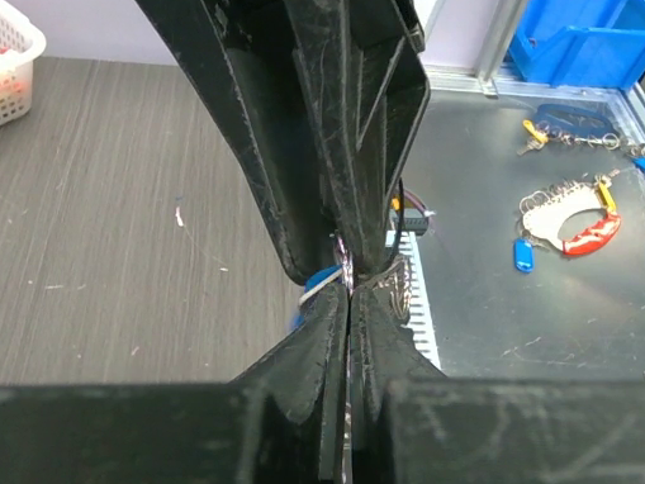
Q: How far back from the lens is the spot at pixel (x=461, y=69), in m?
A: Around 0.882 meters
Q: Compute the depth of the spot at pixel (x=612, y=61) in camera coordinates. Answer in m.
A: Around 0.852 meters
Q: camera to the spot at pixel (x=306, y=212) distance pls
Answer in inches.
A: Around 6.7 inches
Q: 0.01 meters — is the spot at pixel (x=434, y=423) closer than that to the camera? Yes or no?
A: No
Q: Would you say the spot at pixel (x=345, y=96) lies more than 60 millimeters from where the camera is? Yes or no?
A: Yes
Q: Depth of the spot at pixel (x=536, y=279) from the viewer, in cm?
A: Around 64.7 centimeters
